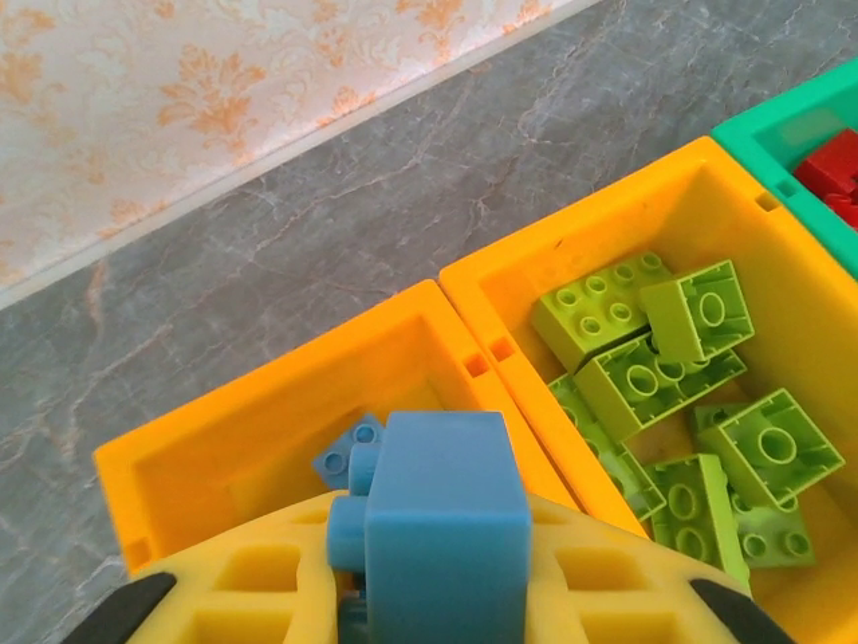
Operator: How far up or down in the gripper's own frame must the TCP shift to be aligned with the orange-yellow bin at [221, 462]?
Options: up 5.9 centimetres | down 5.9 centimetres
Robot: down 5.9 centimetres
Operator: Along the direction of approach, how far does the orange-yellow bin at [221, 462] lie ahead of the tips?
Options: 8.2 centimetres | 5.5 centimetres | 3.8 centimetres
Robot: 8.2 centimetres
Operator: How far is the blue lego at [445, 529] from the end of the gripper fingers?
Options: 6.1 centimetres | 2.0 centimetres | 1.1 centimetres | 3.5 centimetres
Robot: 3.5 centimetres
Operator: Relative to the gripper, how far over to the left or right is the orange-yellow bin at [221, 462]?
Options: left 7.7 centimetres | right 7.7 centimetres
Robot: left 7.7 centimetres
